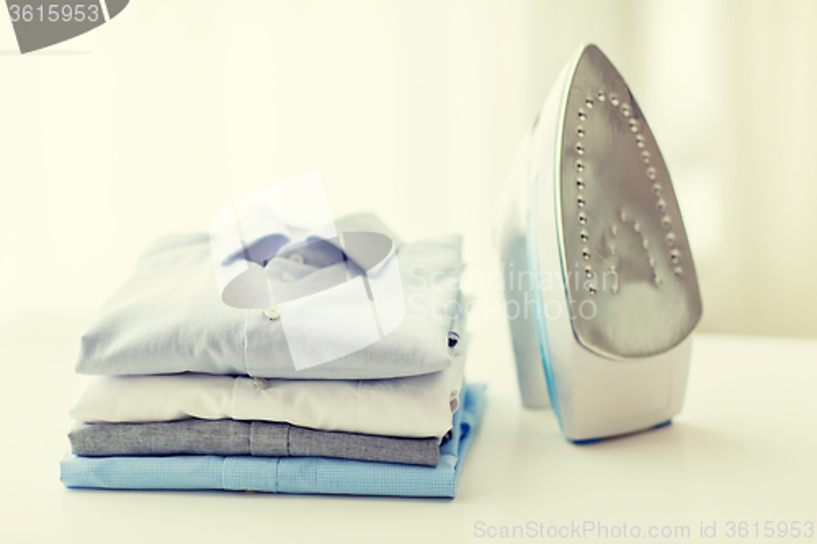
Q1. Do you know how wide the steam iron is? Tell me briefly.
A1. 131 millimetres

Q2. What would a ruler say the steam iron is, lengthwise? Tell me briefly.
A2. Somewhere around 271 millimetres.

Q3. From the light blue folded shirt at column 290, row 469, how far is the white folded shirt at column 283, row 401? Answer in a sentence.
A3. My estimate is 44 millimetres.

Q4. What's the spatial distance between the stack of folded shirt at column 257, row 392 and the gray folded shirt at column 247, row 337? Answer in a sentence.
A4. I'd say 38 millimetres.

